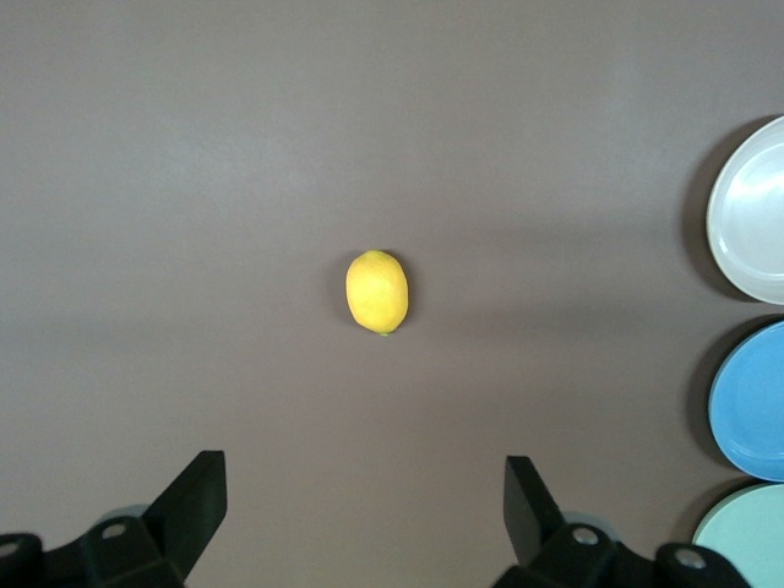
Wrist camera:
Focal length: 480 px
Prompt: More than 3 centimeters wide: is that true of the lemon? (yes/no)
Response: Yes.

